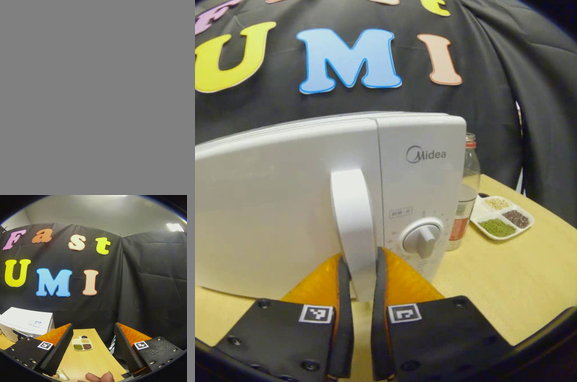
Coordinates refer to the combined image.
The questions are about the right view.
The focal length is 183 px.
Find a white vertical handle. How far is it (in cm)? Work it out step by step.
Location: (353, 226)
Opposite edges: (339, 238), (373, 231)
Span in pixels = √((373 − 339)² + (238 − 231)²) = 35 px
Actual span ≈ 2.0 cm
Depth = focal length × actual span ÷ span in pixels = 183 × 2.0 ÷ 35 = 10.5 cm
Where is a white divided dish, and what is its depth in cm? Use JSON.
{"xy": [501, 217], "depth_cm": 31.8}
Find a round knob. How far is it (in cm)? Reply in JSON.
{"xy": [422, 238], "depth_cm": 14.3}
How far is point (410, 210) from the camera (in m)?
0.141
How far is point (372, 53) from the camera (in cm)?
51.9
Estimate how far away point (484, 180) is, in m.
0.523
